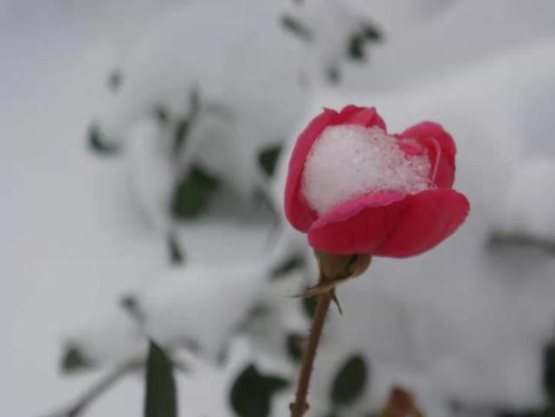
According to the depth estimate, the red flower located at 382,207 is 0.224 m from the camera.
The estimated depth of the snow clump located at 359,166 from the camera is 0.237 m.
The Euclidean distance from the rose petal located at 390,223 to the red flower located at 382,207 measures 0.007 m.
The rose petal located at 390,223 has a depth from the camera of 0.229 m.
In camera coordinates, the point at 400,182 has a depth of 0.235 m.
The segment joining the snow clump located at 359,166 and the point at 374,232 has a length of 0.017 m.
